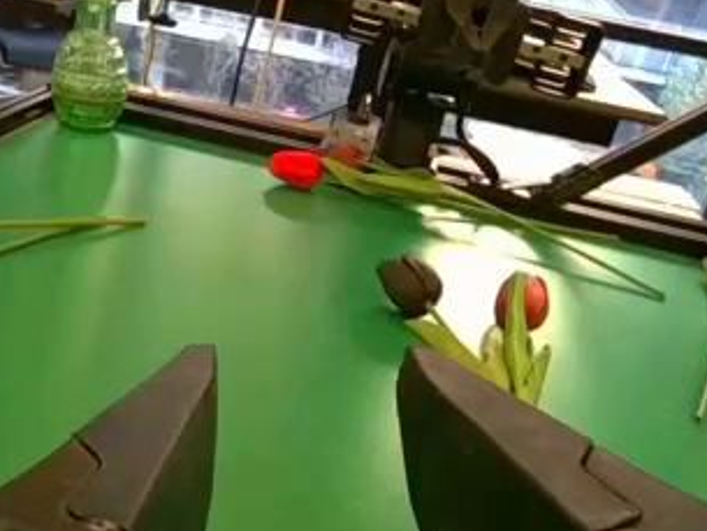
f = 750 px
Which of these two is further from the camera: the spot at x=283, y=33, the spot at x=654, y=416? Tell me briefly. The spot at x=283, y=33 is further away.
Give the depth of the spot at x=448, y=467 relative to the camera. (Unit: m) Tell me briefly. Estimated at 0.089 metres.
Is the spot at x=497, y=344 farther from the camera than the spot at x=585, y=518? Yep
